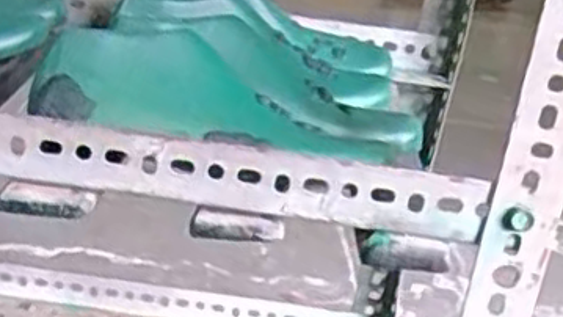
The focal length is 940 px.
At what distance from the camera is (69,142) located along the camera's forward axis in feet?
1.714

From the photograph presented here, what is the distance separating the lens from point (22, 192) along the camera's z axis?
53.3 centimetres

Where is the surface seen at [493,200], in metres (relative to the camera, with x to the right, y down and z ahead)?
(0.118, 0.023, 0.535)

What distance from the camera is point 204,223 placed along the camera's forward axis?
21.75 inches

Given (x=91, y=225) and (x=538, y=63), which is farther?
(x=91, y=225)

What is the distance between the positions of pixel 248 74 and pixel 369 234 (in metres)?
0.156

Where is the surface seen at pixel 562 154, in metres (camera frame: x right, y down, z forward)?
(0.154, -0.003, 0.529)

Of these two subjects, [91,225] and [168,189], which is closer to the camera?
[168,189]

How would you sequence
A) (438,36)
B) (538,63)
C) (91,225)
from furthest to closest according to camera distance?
(91,225) > (438,36) > (538,63)

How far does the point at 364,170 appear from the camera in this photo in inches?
20.94

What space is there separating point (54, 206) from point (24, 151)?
3.6cm

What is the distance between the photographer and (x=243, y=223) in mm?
550

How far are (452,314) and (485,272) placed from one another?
4.941 ft

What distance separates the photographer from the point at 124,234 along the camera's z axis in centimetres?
206.8

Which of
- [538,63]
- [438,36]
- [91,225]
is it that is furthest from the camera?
[91,225]

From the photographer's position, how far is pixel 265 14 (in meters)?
0.773

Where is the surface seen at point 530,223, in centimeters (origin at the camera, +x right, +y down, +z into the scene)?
(13.7, 3.6, 53.1)

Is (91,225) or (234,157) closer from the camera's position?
(234,157)

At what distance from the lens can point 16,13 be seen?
0.766m

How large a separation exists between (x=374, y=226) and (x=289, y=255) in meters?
1.590

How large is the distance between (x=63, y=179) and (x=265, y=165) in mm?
118

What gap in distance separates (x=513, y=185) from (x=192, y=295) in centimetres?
53.6

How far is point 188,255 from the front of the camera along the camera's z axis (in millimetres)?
2049
